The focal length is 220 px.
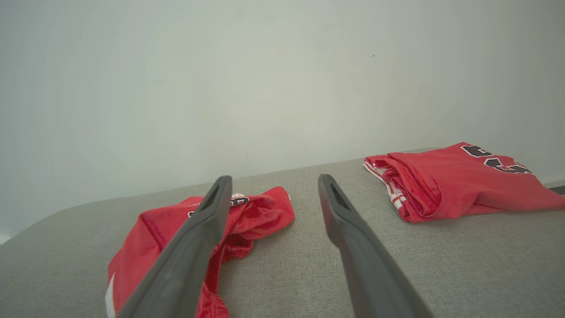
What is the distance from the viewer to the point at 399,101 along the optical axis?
586mm

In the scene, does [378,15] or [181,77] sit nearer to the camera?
[378,15]

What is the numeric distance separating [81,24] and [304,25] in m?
0.589

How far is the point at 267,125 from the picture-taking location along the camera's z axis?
62.6 cm

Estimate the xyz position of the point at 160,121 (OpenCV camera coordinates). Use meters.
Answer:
(-0.363, -0.158, 0.633)

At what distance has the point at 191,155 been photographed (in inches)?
26.54

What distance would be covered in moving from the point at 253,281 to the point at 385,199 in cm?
21.6

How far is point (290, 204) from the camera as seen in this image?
327 millimetres

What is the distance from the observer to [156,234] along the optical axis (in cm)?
18.6

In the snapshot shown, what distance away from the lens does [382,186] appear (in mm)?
345

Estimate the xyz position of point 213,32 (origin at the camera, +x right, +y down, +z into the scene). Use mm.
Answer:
(-173, -359, 537)

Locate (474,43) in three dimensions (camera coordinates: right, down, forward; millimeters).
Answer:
(490, -334, 519)

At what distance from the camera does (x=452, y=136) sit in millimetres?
616

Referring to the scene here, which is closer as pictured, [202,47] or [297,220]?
[297,220]

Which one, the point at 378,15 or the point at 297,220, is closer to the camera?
the point at 297,220

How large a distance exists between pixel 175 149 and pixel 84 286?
18.31 inches

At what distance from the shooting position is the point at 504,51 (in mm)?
520

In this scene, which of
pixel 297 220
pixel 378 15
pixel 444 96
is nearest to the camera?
pixel 297 220

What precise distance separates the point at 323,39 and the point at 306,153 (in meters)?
0.300

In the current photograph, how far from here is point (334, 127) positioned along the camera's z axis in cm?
62.2

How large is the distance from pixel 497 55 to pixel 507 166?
1.420 feet

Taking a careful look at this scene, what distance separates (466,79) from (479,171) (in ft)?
1.425

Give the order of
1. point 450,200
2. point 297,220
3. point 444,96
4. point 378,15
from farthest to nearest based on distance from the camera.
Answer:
point 444,96, point 378,15, point 297,220, point 450,200
